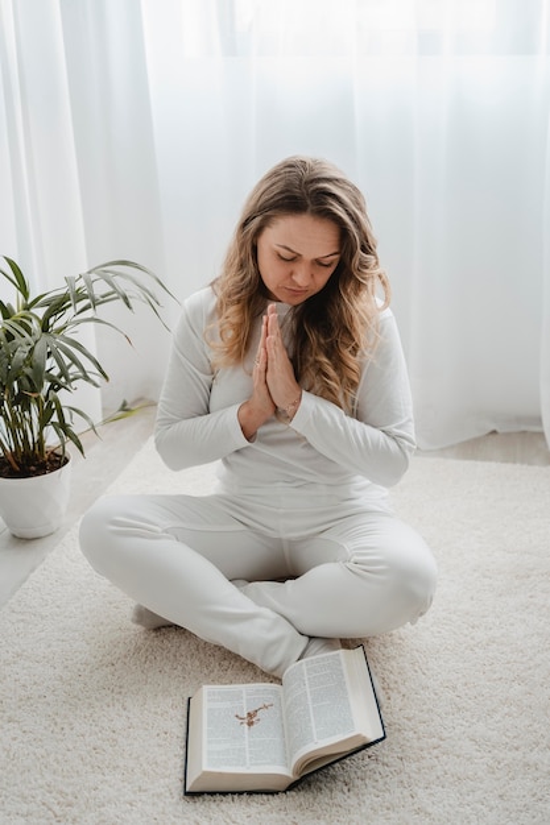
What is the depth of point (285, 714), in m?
1.344
